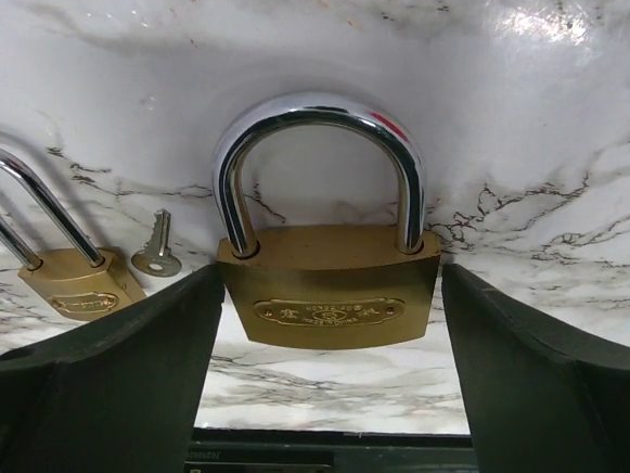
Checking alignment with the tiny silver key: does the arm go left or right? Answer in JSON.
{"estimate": "left"}
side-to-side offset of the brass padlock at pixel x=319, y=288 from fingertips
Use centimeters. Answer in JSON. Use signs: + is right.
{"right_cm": -0.3}
